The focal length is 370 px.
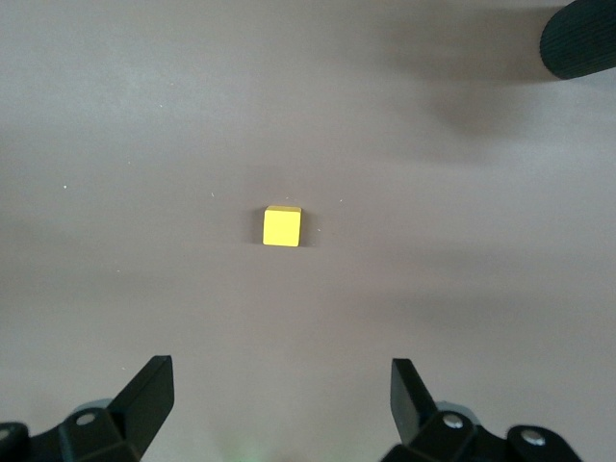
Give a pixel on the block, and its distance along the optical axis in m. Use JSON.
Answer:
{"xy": [282, 226], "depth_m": 0.518}

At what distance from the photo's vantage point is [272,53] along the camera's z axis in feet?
1.693

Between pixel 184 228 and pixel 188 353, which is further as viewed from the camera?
pixel 188 353

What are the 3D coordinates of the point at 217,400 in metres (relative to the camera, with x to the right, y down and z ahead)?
(-0.159, 0.288, 0.633)

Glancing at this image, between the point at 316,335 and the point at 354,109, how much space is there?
0.356m

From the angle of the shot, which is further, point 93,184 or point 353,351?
point 353,351

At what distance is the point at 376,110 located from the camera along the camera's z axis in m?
0.533

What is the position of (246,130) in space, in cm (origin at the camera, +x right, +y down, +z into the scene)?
(-9.2, -14.8, 53.8)

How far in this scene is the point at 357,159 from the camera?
54.7cm

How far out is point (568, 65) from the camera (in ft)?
1.575

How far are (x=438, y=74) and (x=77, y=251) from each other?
602 millimetres

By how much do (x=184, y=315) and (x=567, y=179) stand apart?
629 millimetres

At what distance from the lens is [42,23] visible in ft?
1.665

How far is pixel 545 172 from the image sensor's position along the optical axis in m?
0.552

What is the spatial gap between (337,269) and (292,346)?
0.149 meters

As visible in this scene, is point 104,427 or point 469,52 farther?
point 469,52

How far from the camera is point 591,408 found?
63.8 cm

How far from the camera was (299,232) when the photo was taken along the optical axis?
57.1 cm
